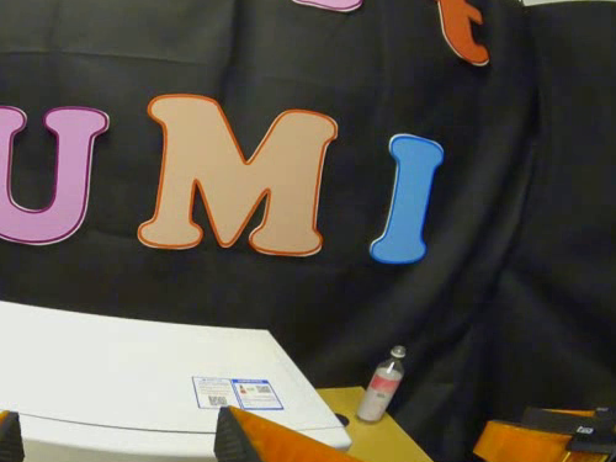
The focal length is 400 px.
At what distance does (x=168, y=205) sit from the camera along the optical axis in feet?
2.125

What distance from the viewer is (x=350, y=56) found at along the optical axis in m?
0.720

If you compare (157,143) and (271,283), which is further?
(271,283)

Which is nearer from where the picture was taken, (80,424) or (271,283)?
(80,424)

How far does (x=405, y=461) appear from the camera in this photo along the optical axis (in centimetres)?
57.7

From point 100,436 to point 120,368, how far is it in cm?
11.3

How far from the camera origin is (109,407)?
0.850 feet

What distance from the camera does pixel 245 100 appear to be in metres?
0.680

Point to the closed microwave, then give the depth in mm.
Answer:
[106,408], 256 mm

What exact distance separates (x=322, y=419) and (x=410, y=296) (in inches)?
20.70

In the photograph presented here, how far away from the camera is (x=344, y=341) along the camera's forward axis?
2.633ft

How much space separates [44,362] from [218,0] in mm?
778

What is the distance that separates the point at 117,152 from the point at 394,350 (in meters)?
0.634

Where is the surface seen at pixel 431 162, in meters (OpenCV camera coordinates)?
(0.267, -0.150, 0.771)

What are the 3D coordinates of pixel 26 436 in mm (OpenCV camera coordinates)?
(-174, 168, 184)

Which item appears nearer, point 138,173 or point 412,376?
point 138,173

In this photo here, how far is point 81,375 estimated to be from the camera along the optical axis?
290 millimetres

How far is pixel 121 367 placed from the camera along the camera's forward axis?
32.6cm
